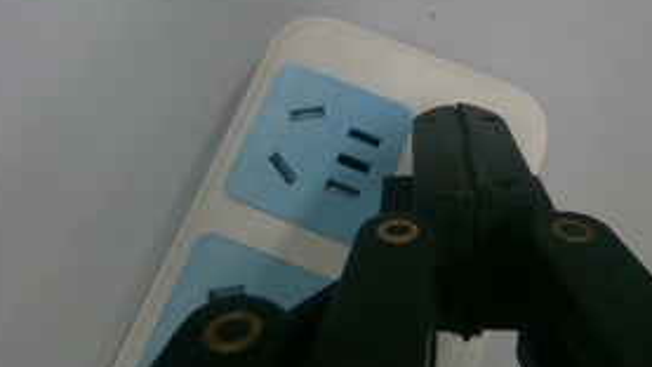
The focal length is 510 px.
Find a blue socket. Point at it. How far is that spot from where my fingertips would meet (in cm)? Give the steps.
Where the fingertips would meet: pixel (453, 144), depth ≈ 11.2 cm
Blue socket: pixel (321, 154), depth ≈ 11.5 cm
Ahead = object depth - fingertip depth = 11.5 - 11.2 = 0.3 cm
Right of the fingertips ≈ -3.0 cm
Down from the fingertips ≈ 0.2 cm
Distance = √(ahead² + right² + down²) = √(0.3² + (-3.0)² + 0.2²) = 3.0 cm
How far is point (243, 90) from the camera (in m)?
0.148
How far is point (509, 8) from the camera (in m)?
0.161
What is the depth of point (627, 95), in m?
0.154
